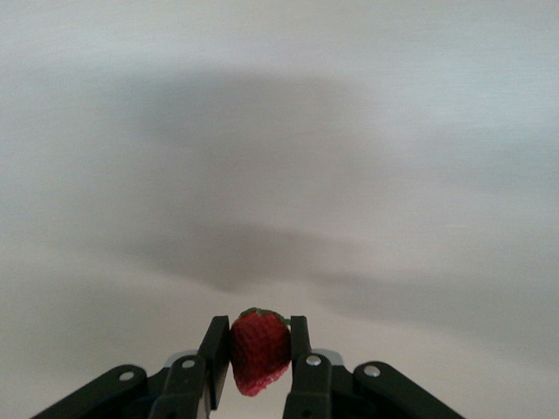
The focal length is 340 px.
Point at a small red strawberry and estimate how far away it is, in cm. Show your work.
Position in the image: (260, 336)
Endpoints: (260, 309), (260, 390)
Span in the image = 390 - 309 = 81 px
Physical span ≈ 3.2 cm
Distance from the camera = focal length * physical span / span in the image = 340 * 3.2 / 81 = 13.4 cm
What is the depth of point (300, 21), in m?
0.174
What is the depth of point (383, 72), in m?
0.175
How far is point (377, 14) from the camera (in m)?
0.167
